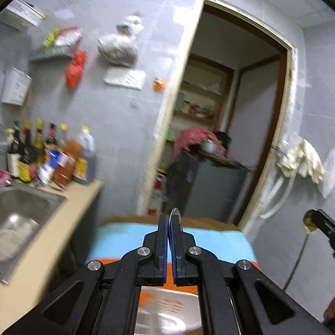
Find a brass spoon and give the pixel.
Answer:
(308, 224)

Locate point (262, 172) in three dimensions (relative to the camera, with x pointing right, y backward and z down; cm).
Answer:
(62.8, -91.9, 2.3)

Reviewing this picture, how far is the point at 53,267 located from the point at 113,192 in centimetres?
54.8

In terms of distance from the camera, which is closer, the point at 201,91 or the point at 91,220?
the point at 91,220

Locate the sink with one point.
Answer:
[8,214]

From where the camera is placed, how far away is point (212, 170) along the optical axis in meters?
1.208

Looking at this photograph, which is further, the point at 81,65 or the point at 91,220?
the point at 91,220

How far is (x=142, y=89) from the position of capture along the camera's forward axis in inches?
25.83

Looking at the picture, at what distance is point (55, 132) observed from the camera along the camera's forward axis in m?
0.646

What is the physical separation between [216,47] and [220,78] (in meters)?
0.479

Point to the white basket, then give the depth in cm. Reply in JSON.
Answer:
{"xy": [170, 311], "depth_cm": 19.3}

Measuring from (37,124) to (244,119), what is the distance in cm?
179.3

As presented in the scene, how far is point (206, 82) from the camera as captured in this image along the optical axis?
6.297 feet

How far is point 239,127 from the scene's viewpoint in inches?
63.51

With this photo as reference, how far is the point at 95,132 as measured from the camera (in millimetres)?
686

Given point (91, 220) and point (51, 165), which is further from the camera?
point (91, 220)

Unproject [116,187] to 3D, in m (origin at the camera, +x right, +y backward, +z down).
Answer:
(-0.259, -0.779, 0.100)

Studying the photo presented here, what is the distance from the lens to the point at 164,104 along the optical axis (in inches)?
27.34

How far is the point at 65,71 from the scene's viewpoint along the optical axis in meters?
0.568

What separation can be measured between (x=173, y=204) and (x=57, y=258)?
146.0cm
